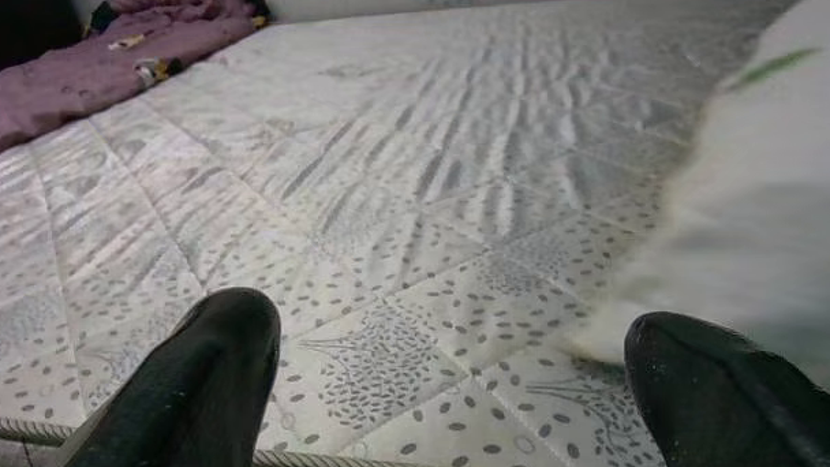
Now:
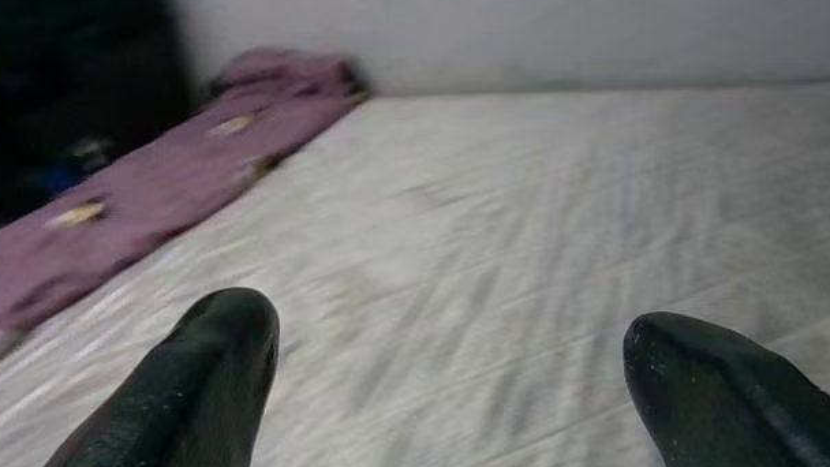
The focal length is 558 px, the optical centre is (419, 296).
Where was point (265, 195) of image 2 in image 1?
[168, 89]
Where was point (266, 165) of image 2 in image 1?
[166, 70]
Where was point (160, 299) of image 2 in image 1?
[59, 161]
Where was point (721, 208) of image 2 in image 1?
[610, 59]
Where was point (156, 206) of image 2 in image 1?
[45, 98]
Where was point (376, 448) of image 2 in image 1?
[308, 214]
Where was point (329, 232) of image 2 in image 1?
[241, 103]
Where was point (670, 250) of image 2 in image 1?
[569, 84]
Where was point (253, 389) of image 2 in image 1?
on the gripper
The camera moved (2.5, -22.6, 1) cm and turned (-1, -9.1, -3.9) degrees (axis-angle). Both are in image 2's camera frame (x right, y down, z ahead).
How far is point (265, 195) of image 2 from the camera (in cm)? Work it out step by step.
In image 1: (168, 89)
Lens distortion: small
Corrected for the turn = (168, 89) rotated by (1, 9.1, 3.9) degrees = (281, 76)
Parallax in y = 76 − 195 = -119 px
Pixels from centre = 76 − 296 = -220 px
Depth = (focal length × move down − pixels from centre × move ahead) ÷ parallax = (558 × (-22.6) − (-220) × 1) ÷ (-119) = (-12610.8 − (-220)) ÷ (-119) = -12390.8 ÷ (-119) = 104.1 cm
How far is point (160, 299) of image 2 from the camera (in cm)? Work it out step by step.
In image 1: (59, 161)
Lens distortion: small
Corrected for the turn = (59, 161) rotated by (1, 9.1, 3.9) degrees = (182, 143)
Parallax in y = 143 − 299 = -156 px
Pixels from centre = 143 − 296 = -153 px
Depth = (focal length × move down − pixels from centre × move ahead) ÷ parallax = (558 × (-22.6) − (-153) × 1) ÷ (-156) = (-12610.8 − (-153)) ÷ (-156) = -12457.8 ÷ (-156) = 79.9 cm
